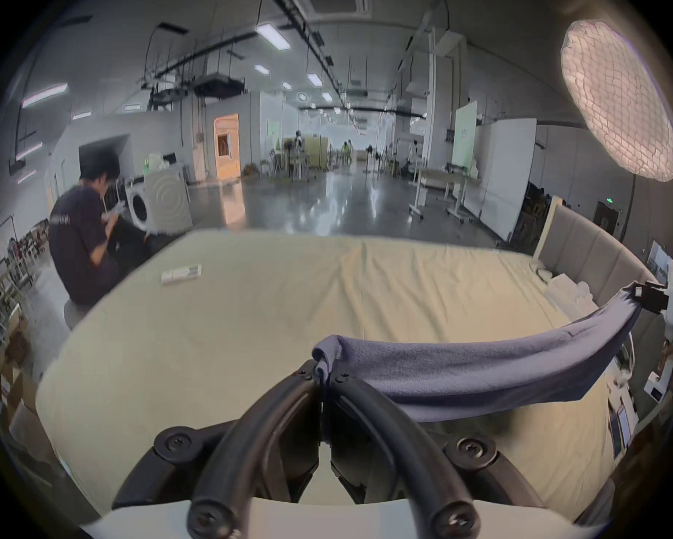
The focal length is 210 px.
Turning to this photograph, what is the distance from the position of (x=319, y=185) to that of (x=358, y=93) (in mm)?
4134

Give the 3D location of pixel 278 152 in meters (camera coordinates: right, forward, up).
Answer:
(-1.845, 5.873, 3.782)

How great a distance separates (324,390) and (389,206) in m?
3.54

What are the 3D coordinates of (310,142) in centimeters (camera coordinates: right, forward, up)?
(-81.1, 575.1, 400.3)

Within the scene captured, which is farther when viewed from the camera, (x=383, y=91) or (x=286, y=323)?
(x=383, y=91)

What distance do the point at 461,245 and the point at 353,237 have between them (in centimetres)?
187.6

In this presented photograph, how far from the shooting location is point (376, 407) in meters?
0.06

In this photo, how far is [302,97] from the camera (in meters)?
5.40

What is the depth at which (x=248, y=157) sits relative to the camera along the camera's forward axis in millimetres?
5851

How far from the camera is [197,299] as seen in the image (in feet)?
1.66

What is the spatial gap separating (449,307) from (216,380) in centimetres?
59.1

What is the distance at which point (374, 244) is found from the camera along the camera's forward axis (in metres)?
0.84

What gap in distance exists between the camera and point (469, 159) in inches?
113.78

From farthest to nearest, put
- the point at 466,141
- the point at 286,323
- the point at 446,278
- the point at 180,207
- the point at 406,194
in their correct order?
the point at 406,194 > the point at 466,141 > the point at 180,207 > the point at 446,278 > the point at 286,323

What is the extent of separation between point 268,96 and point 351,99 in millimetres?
2743

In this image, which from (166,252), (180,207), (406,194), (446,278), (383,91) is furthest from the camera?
(383,91)

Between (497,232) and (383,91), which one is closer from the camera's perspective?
(497,232)

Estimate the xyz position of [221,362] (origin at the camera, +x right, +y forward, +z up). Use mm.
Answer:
(-230, 350, -186)

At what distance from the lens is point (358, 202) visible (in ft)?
11.38

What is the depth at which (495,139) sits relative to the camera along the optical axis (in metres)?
2.30

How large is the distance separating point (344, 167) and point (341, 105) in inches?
92.18

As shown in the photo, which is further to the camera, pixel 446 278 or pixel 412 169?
pixel 412 169

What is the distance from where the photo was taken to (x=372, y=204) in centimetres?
339.1
